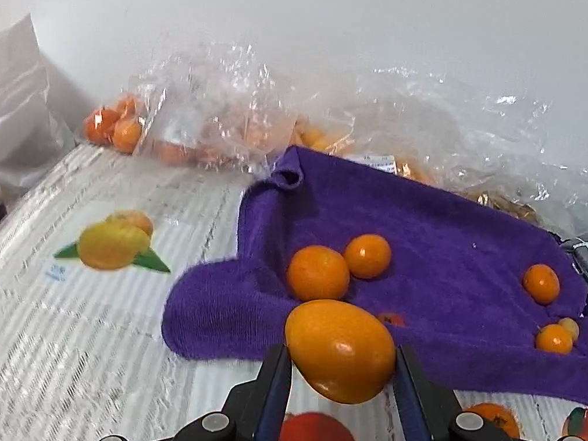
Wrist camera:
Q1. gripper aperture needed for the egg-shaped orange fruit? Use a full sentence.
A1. Measured across, the egg-shaped orange fruit comes to 31 millimeters.

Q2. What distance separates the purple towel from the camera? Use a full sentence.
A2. The camera's distance to the purple towel comes out to 360 millimeters.

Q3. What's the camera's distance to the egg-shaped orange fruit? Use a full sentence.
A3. The camera sees the egg-shaped orange fruit at a depth of 107 millimeters.

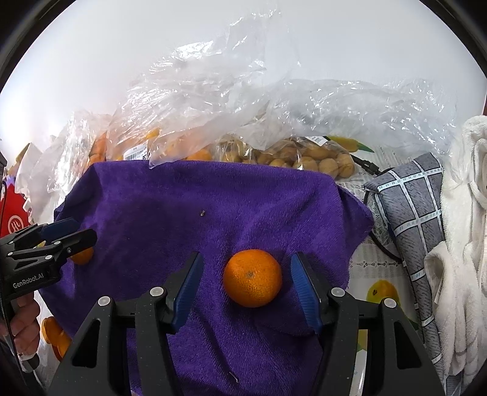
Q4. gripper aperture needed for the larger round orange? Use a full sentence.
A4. Measured across, the larger round orange comes to 39 millimeters.

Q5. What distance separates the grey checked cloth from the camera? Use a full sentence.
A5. The camera's distance to the grey checked cloth comes out to 125 millimeters.

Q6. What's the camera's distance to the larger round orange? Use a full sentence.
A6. The camera sees the larger round orange at a depth of 111 millimeters.

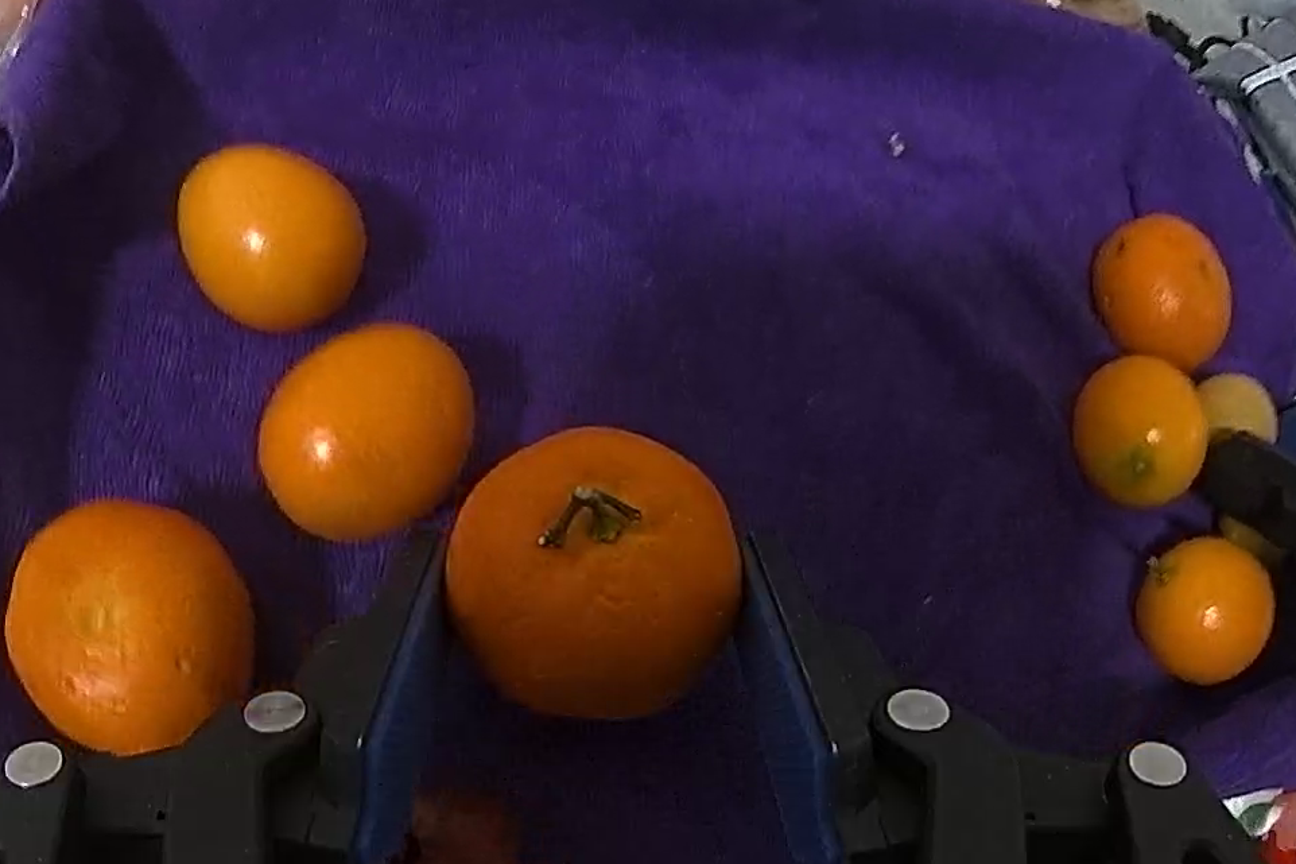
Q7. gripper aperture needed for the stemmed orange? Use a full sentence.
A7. Measured across, the stemmed orange comes to 39 millimeters.

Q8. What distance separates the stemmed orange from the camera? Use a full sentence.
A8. The camera's distance to the stemmed orange comes out to 98 millimeters.

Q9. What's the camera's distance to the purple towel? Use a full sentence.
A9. The camera sees the purple towel at a depth of 190 millimeters.

